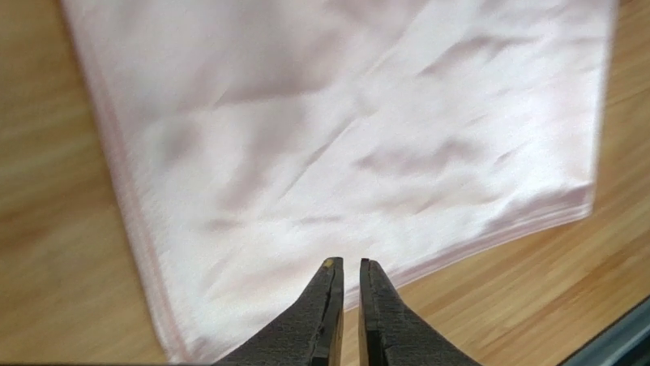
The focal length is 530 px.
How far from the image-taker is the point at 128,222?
19.0cm

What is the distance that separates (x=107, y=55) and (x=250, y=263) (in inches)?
3.80

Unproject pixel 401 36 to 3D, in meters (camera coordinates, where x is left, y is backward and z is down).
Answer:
(-0.031, -0.216, -0.060)

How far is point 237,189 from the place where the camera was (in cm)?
20.6

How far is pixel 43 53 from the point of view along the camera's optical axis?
0.161m

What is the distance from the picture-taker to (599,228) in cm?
33.8

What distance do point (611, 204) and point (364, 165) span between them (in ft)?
0.660

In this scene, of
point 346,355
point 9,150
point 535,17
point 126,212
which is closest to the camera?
point 9,150

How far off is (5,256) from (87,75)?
0.214ft

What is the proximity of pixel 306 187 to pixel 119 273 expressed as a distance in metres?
0.079

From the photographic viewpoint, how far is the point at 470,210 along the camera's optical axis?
272 millimetres

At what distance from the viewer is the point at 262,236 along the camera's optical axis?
21.9 cm

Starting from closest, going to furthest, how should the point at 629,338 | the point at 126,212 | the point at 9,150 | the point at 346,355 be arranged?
the point at 9,150
the point at 126,212
the point at 346,355
the point at 629,338

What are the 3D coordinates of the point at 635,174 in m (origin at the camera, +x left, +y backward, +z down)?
(-0.205, -0.336, -0.005)

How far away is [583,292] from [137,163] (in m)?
0.312

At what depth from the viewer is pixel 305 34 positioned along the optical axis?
197 millimetres

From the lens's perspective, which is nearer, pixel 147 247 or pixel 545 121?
pixel 147 247

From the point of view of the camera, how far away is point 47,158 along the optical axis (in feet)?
0.562

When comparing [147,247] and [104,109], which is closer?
[104,109]

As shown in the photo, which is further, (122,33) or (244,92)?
(244,92)

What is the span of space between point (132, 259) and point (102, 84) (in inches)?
2.51

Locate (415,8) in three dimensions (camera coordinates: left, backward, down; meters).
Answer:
(-0.037, -0.215, -0.071)

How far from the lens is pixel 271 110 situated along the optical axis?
0.201 meters
